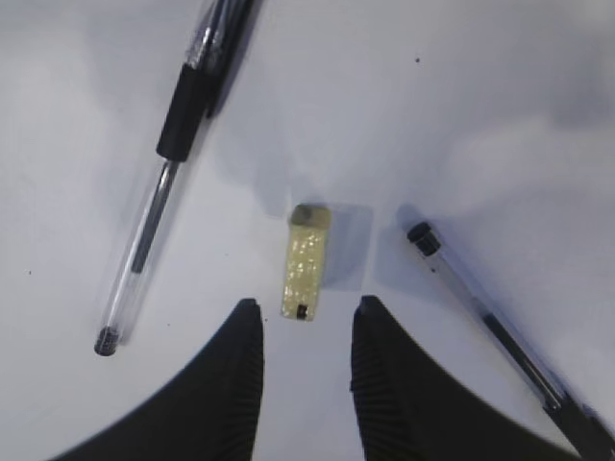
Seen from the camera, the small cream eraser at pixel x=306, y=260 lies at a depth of 14.5 centimeters.
